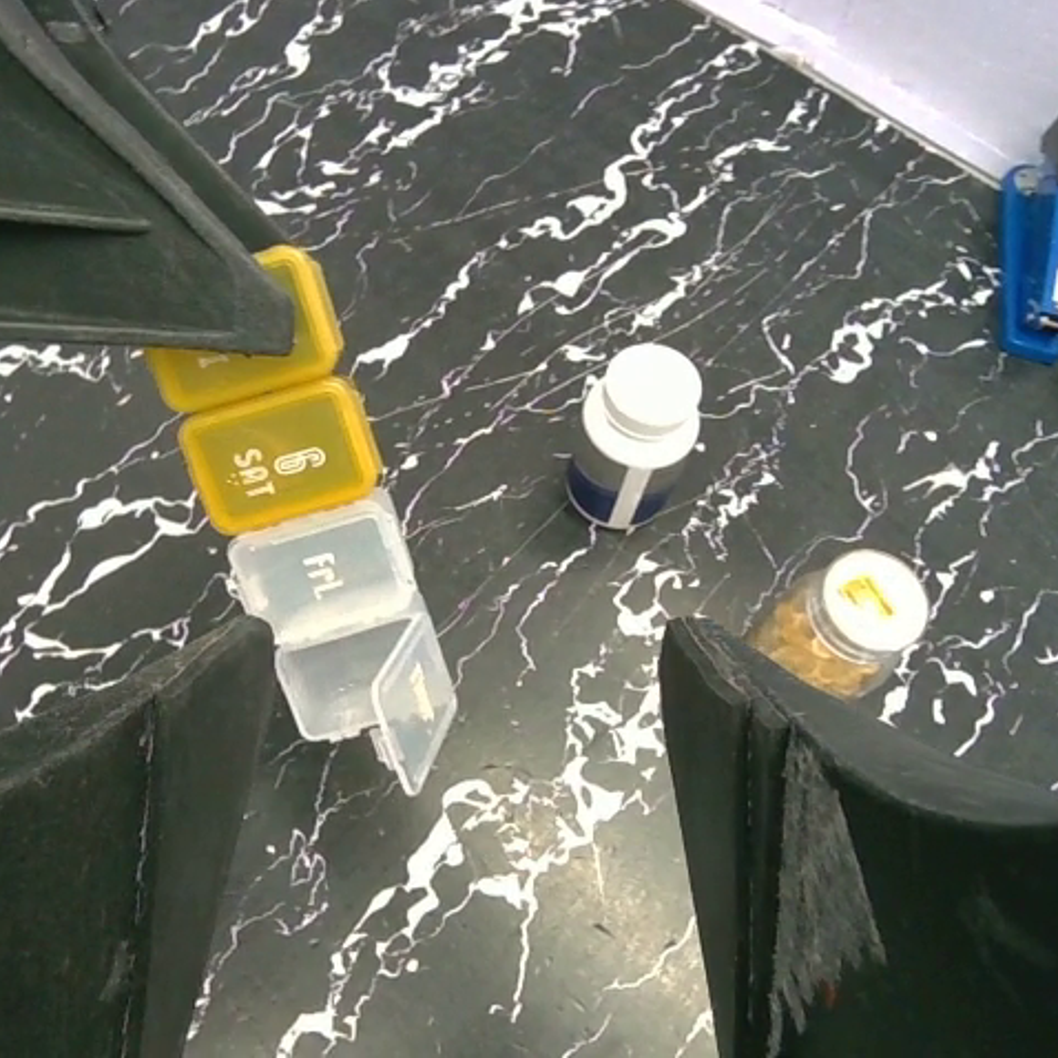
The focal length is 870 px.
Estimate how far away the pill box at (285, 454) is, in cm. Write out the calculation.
Physical span ≈ 4.2 cm
Edges: (194, 482), (371, 428)
Span in the image = sqrt((371 - 194)^2 + (482 - 428)^2) = 185 px
Depth = focal length * physical span / span in the image = 870 * 4.2 / 185 = 19.8 cm
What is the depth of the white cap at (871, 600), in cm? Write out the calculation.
Physical span ≈ 3.7 cm
Edges: (824, 600), (928, 600)
Span in the image = 928 - 824 = 104 px
Depth = focal length * physical span / span in the image = 870 * 3.7 / 104 = 31.0 cm
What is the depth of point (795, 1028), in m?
0.086
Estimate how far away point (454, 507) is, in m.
0.418
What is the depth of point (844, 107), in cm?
56.3
